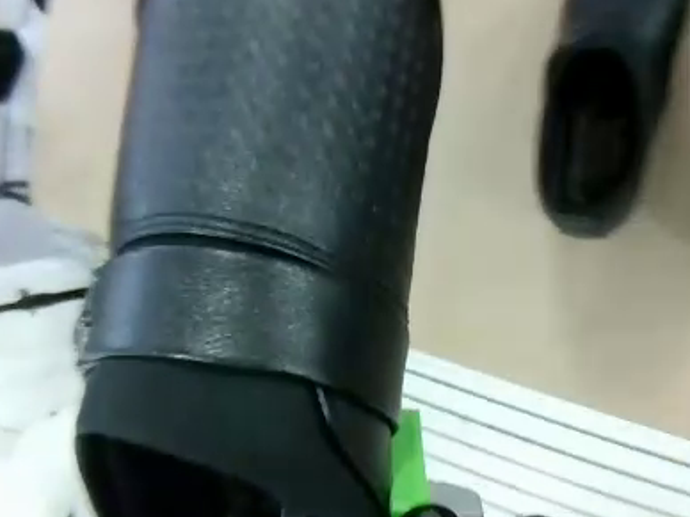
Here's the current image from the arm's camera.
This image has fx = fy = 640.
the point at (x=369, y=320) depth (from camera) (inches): 4.5
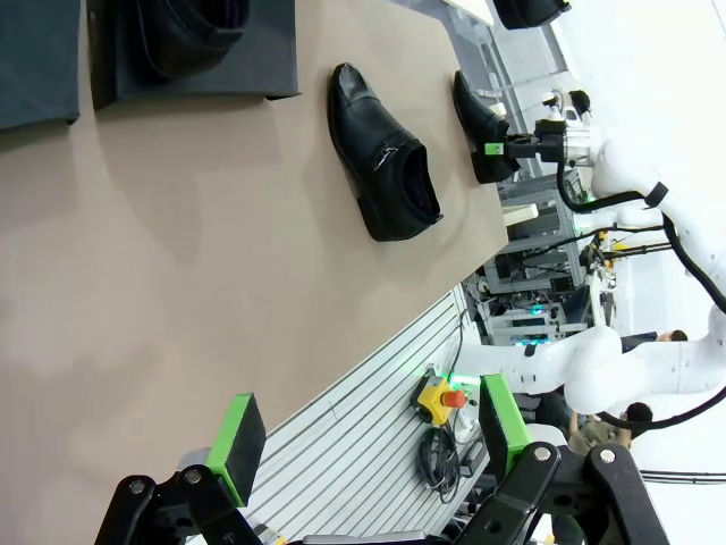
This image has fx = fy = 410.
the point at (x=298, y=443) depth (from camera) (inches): 24.5
